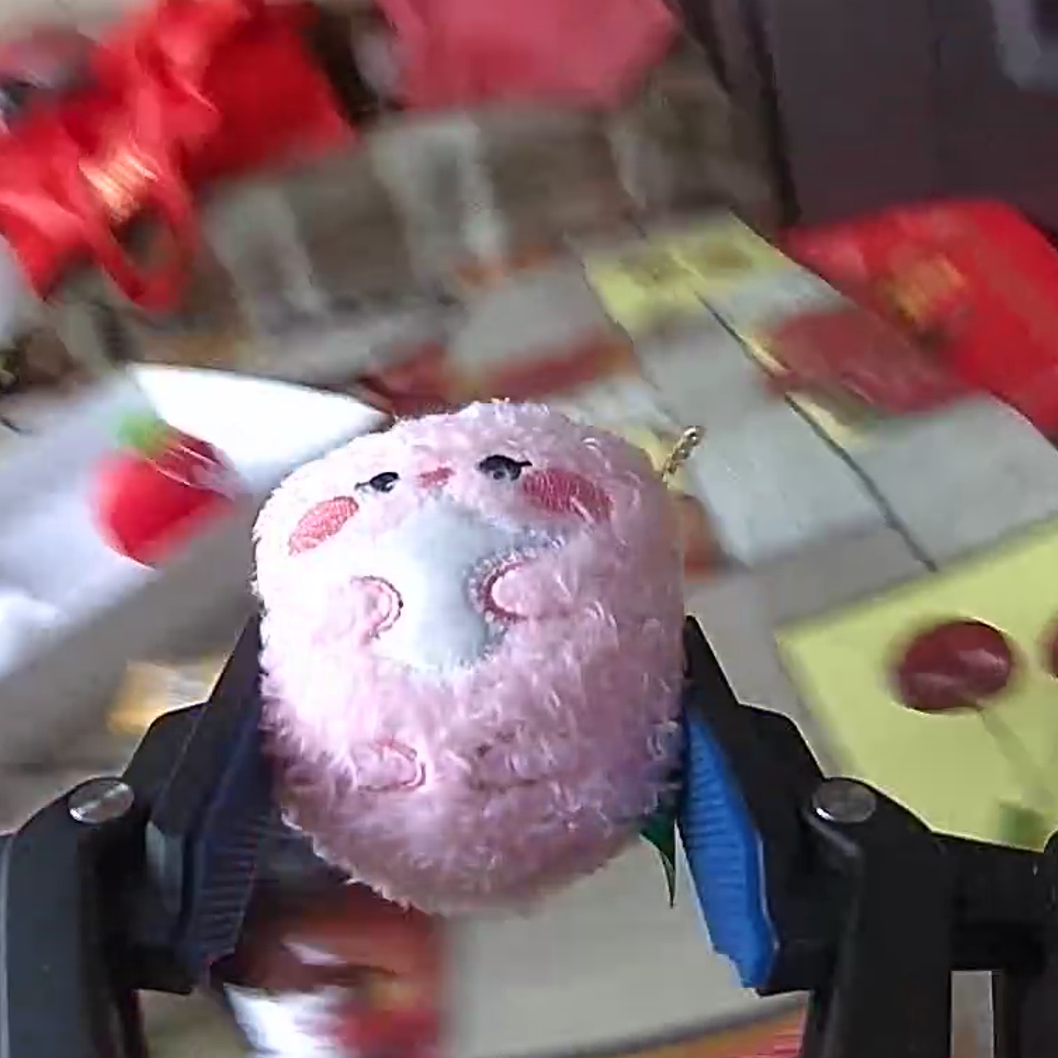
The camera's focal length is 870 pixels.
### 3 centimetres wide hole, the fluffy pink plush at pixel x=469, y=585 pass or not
no

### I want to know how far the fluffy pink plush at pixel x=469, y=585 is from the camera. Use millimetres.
Looks like 95 millimetres.

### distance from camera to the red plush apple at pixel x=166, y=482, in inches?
14.9 inches from the camera.

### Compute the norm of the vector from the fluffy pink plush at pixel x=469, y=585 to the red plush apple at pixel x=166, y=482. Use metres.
Looks like 0.317 metres.

